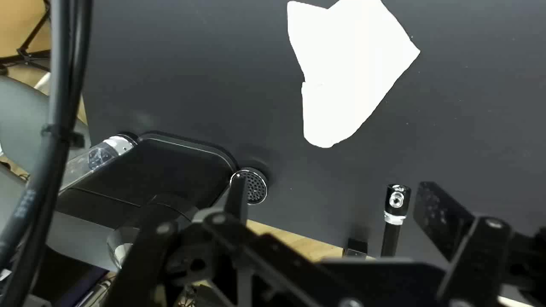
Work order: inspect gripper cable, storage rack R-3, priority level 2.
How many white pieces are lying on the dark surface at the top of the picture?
One

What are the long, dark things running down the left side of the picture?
Black cables

Which is further into the scene, point x=523, y=31 or the point at x=254, y=186?
the point at x=254, y=186

Compute the depth of point x=306, y=72 in camera coordinates.
about 23.1 inches

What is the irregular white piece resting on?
The white piece is resting on a dark, flat surface.

Between point x=196, y=65 and the point at x=254, y=186, what's the distance?
about 11.3 inches

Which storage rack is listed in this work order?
The storage rack listed is R-3.

Can you tell how far point x=176, y=177 is from the camera?
about 24.8 inches

